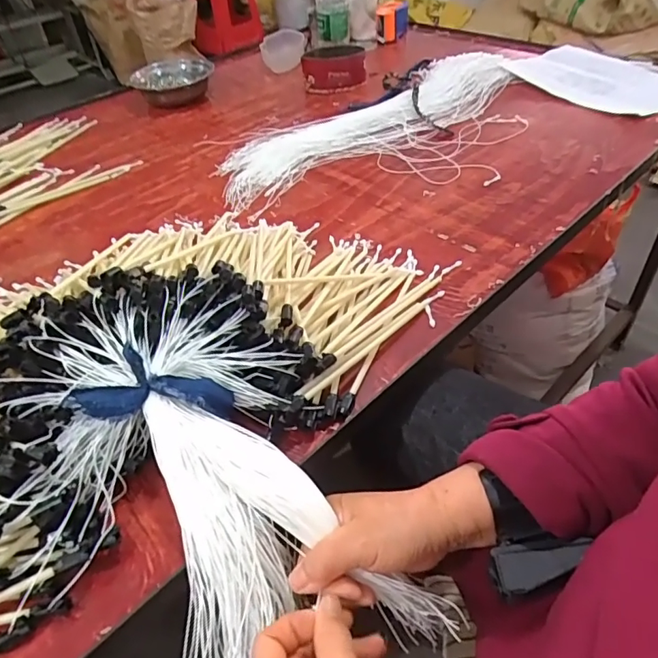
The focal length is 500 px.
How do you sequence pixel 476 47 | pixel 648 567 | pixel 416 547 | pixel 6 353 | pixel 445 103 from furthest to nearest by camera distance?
pixel 476 47
pixel 445 103
pixel 6 353
pixel 416 547
pixel 648 567

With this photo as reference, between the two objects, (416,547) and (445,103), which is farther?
(445,103)

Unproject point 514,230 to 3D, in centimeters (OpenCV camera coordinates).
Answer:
(22.1, -11.7, 59.2)

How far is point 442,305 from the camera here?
50.6cm

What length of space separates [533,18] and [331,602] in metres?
2.533

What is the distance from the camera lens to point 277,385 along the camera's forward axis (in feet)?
1.329

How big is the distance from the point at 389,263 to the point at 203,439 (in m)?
0.295

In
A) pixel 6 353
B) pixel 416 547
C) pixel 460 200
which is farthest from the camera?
pixel 460 200

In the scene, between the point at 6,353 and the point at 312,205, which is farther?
the point at 312,205

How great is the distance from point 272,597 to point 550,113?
80.3cm

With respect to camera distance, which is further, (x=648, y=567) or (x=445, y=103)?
(x=445, y=103)

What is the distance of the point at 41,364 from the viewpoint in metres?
0.379

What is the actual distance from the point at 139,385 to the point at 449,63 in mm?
876

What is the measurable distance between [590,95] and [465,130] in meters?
0.270

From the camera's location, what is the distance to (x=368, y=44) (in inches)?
44.81

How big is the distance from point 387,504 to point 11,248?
0.587 m

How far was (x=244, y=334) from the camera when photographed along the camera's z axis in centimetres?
41.2

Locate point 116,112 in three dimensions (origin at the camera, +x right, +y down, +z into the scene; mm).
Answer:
(-405, -411, 945)

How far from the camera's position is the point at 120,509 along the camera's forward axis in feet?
1.236

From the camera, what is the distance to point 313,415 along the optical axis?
1.336ft

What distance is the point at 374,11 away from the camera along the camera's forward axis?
1122 millimetres

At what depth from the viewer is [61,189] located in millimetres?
736

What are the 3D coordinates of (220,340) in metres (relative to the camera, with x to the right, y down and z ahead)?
(-0.090, 0.009, 0.410)
